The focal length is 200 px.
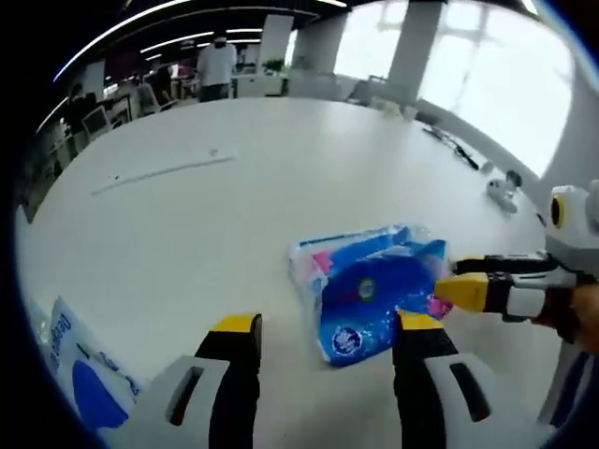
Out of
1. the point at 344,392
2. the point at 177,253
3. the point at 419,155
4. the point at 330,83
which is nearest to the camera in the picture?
the point at 344,392

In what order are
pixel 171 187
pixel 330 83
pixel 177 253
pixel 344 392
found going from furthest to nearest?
pixel 330 83 → pixel 171 187 → pixel 177 253 → pixel 344 392

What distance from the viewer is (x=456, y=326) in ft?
0.46

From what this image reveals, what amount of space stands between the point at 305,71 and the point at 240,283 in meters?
1.89

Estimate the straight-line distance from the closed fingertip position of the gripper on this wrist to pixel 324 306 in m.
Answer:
0.007

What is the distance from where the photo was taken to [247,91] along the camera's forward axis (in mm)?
2186

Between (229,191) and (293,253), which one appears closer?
(293,253)

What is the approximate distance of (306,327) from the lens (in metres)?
0.13

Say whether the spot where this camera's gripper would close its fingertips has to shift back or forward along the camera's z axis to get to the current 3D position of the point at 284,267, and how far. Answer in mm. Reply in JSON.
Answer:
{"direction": "forward", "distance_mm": 36}

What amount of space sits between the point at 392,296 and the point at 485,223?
12.23 inches

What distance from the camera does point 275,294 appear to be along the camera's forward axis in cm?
14.2

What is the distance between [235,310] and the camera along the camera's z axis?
0.415 ft

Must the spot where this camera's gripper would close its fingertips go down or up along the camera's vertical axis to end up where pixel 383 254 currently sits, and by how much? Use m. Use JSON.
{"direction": "up", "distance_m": 0.031}

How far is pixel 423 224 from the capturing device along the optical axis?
0.24 meters

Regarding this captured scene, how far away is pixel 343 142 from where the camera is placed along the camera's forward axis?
384 millimetres

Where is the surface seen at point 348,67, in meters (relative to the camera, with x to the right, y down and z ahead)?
(0.597, -3.209, 2.912)

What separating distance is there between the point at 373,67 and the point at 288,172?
348.9 cm

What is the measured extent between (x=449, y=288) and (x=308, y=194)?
0.598 feet

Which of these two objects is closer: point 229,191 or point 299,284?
point 299,284

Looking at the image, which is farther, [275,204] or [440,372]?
[275,204]

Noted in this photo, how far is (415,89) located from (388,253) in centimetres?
276.3

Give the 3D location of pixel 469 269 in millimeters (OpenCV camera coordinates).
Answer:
(155, 40, 157)

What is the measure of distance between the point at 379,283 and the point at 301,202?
0.12 metres

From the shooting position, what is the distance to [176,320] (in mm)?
107

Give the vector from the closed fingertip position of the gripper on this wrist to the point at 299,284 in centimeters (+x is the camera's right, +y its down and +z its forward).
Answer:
(-1.3, -0.8, 2.7)

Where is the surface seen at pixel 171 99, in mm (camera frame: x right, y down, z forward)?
(-1761, -1571, 1487)

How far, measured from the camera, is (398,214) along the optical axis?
0.24 metres
